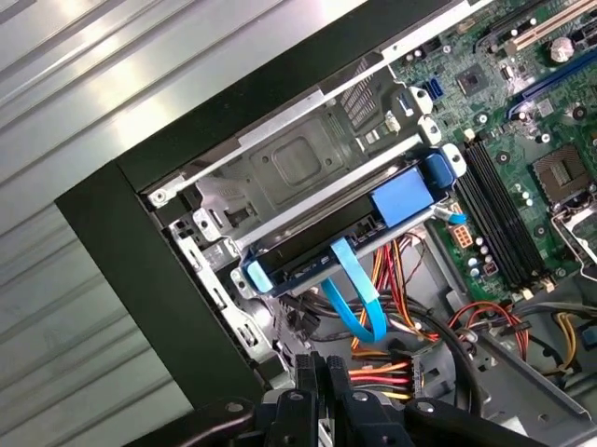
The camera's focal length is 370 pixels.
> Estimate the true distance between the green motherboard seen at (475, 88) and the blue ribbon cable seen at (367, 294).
Roughly 23.9cm
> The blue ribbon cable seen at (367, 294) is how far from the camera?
Roughly 18.5cm
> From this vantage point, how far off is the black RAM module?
Roughly 32.8cm
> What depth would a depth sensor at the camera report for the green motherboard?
Roughly 32.0cm
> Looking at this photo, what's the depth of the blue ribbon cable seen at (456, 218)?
Roughly 28.4cm
